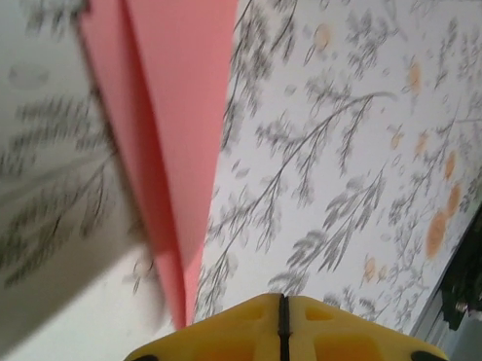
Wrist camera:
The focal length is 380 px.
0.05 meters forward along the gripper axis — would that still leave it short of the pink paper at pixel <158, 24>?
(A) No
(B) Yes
A
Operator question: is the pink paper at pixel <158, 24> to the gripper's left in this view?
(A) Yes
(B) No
A
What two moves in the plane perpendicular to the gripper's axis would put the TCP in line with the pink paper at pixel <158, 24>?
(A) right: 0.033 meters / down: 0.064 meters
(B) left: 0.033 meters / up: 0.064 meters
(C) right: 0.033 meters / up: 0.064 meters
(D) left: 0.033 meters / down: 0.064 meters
B
